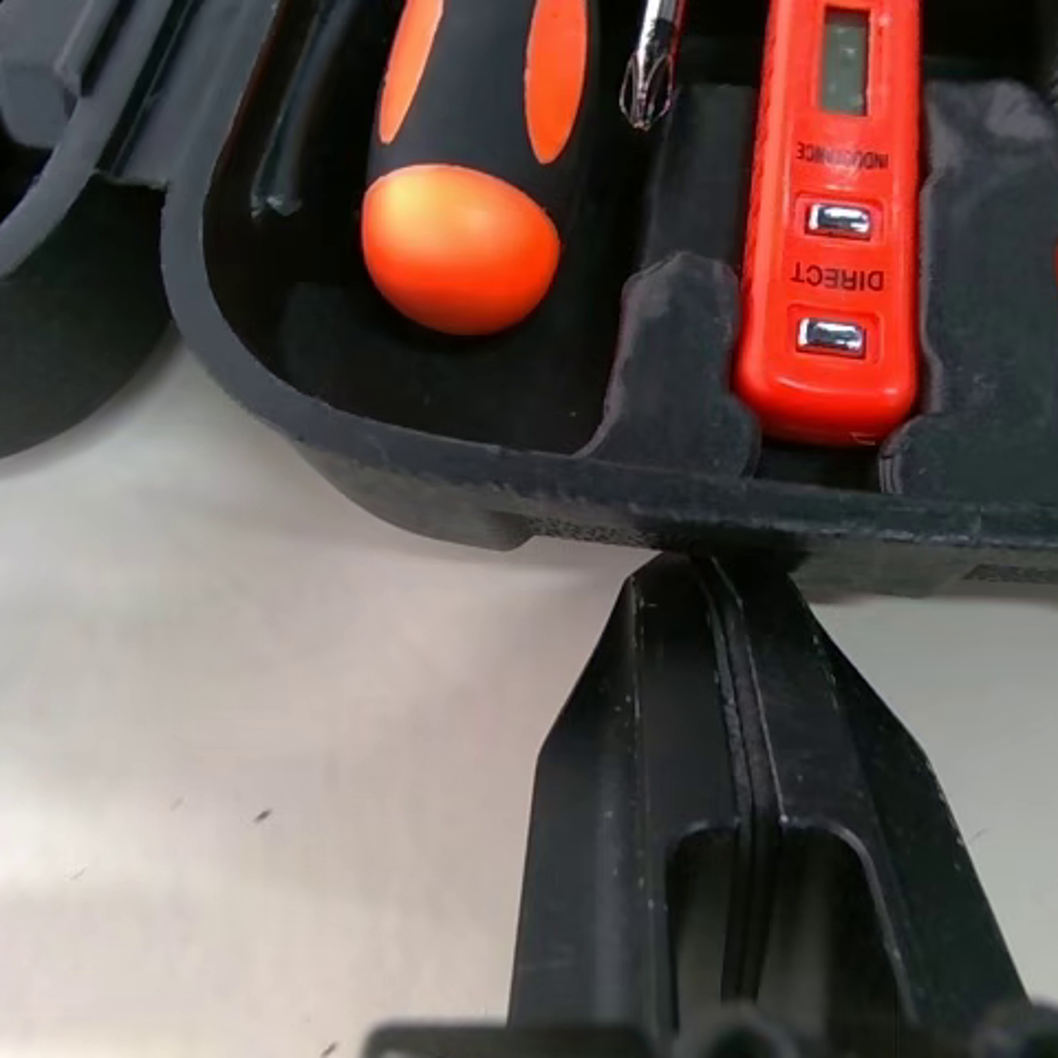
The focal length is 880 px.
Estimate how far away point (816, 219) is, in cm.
9.1
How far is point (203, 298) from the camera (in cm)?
7.8
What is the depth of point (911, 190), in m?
0.093
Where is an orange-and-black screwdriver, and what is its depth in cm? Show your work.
Pixel: (483, 120)
Edge pixels: (374, 146), (583, 176)
Size in the image = √((583 - 374)² + (176 - 146)²) = 211 px
True size ≈ 2.4 cm
Distance from the camera = focal length × true size / size in the image = 880 × 2.4 / 211 = 10.0 cm
